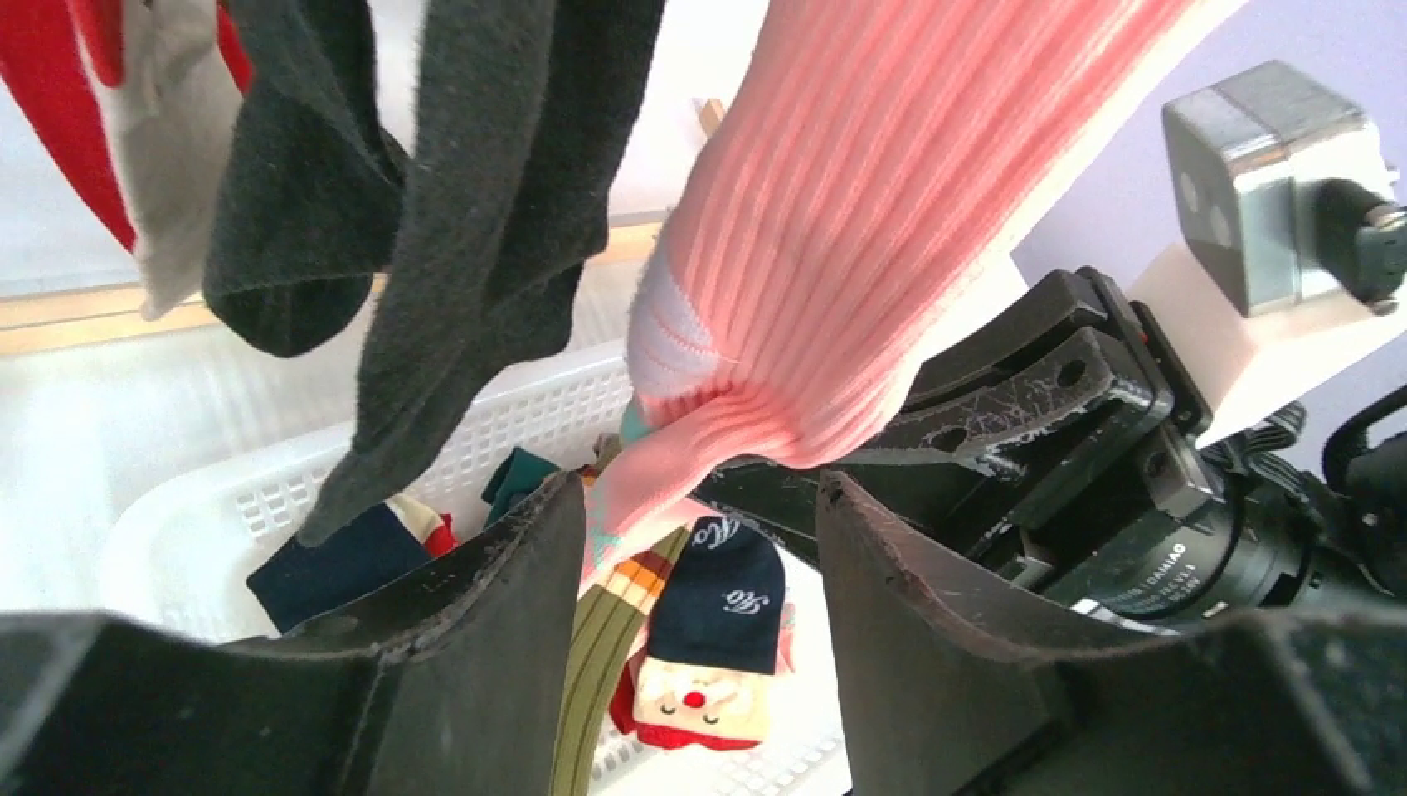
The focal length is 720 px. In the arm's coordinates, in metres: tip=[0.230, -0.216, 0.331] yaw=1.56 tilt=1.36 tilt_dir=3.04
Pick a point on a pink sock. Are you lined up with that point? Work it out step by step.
Pink sock: at (881, 133)
Where the gripper would land if it went straight down: (478, 657)
Error right in the image ≈ 0.008 m
Error up in the image ≈ 0.045 m
Image right, in the arm's axes = (cos(yaw), sin(yaw)) = (cos(1.56), sin(1.56)) = (0.011, 1.000)
Image up, in the arm's axes = (-sin(yaw), cos(yaw)) = (-1.000, 0.011)
Move = error right × image right + error up × image up = 0.008 × (0.011, 1.000) + 0.045 × (-1.000, 0.011) = (-0.045, 0.008) m
New position = tip + move = (0.230, -0.216) + (-0.045, 0.008) = (0.185, -0.208) m
Distance to move = √((-0.045)² + 0.008²) = 0.046 m
Lined up (within 0.02 m)? 0.046 ≥ 0.02, so no
